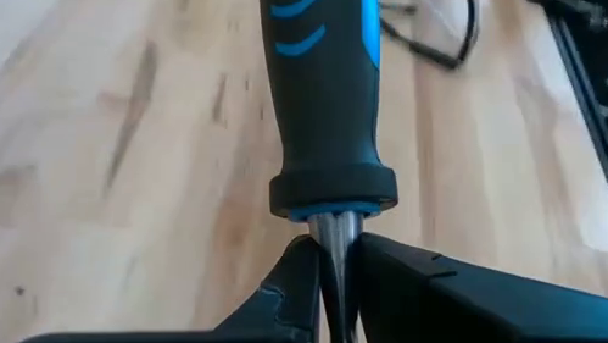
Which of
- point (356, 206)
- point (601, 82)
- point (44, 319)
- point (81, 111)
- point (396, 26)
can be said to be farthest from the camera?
point (601, 82)

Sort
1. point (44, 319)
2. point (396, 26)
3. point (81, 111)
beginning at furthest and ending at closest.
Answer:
point (396, 26)
point (81, 111)
point (44, 319)

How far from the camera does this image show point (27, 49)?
20.7 centimetres

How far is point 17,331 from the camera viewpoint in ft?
0.453

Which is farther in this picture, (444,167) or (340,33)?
(444,167)

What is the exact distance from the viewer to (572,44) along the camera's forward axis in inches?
14.04

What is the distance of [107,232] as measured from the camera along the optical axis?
0.541 feet

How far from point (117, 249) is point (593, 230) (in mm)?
264

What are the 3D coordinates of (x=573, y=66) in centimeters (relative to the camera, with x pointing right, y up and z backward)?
(22.9, 8.9, -33.5)

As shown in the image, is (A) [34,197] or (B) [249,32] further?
(B) [249,32]

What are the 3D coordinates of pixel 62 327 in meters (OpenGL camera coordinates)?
(-0.089, -0.057, -0.142)

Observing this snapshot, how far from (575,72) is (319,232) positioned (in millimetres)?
338

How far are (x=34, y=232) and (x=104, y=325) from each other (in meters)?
0.049

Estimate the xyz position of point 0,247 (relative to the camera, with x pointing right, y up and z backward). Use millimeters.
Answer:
(-118, -30, -152)

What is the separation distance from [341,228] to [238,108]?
0.140 m

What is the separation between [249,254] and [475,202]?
13.4 centimetres

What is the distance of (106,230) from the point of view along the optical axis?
0.543 ft

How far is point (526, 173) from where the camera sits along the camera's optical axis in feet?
0.814

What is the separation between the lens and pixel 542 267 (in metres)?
0.210

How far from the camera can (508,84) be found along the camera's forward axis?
0.297 m

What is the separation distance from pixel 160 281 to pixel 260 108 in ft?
0.356

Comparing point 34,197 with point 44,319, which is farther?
point 34,197

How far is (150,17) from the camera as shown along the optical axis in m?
0.242
